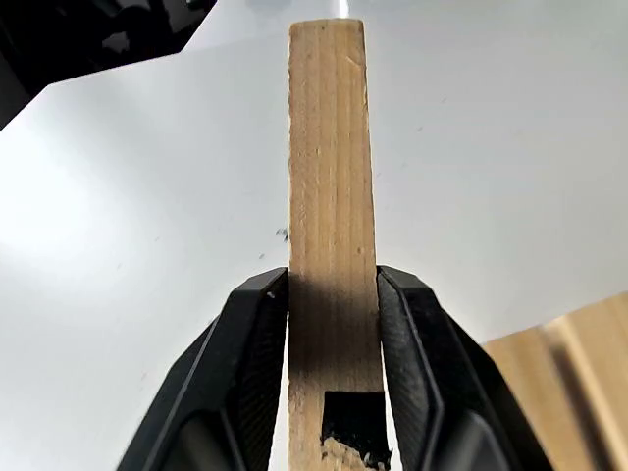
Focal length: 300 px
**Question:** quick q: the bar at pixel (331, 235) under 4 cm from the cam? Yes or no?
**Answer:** No

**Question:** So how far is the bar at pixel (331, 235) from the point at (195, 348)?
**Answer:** It's about 52 mm.

